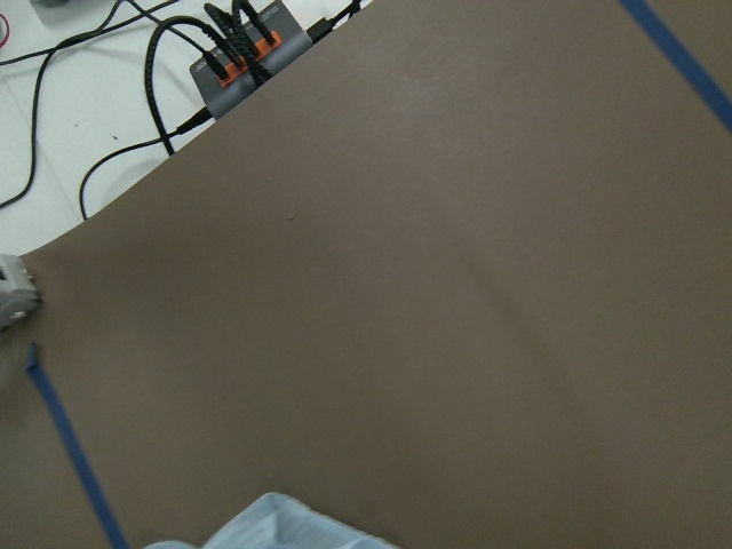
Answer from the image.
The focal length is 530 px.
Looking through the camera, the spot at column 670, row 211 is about 10.4 inches away.
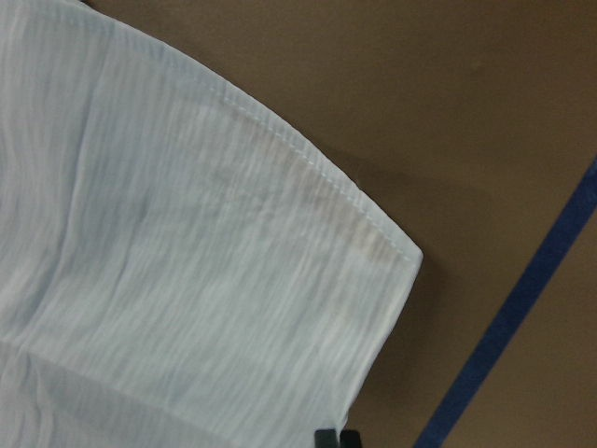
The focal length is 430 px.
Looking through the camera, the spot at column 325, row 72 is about 6.8 inches away.
